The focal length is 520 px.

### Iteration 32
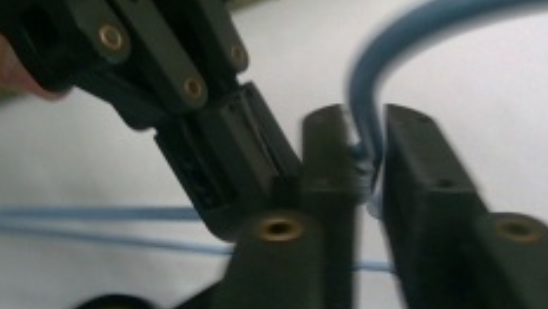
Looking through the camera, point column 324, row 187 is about 80 mm away.
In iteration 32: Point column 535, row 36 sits 354 mm from the camera.

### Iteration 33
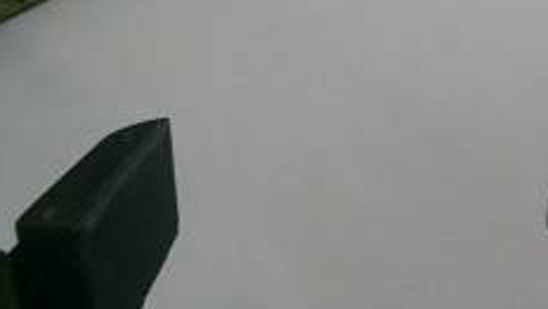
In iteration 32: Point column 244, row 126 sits 148 mm from the camera.
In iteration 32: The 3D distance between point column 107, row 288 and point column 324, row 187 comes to 206 mm.
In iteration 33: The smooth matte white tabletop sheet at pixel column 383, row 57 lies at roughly 315 mm from the camera.
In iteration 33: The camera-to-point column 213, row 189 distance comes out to 275 mm.
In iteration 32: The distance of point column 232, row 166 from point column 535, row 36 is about 304 mm.
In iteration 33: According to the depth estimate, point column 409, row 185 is 258 mm from the camera.
